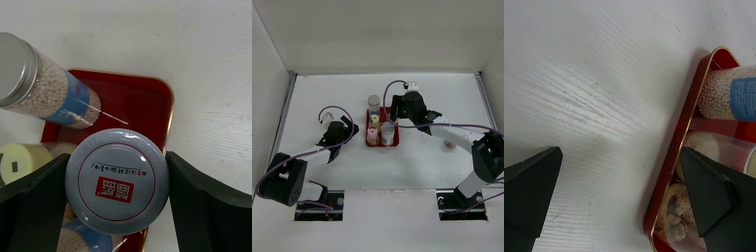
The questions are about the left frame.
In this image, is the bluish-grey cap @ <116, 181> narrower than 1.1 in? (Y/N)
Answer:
N
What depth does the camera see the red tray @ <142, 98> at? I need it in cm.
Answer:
29.2 cm
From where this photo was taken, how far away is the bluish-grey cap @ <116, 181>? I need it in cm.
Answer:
12.5 cm
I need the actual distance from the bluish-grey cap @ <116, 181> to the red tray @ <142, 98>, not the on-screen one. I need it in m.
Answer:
0.183 m
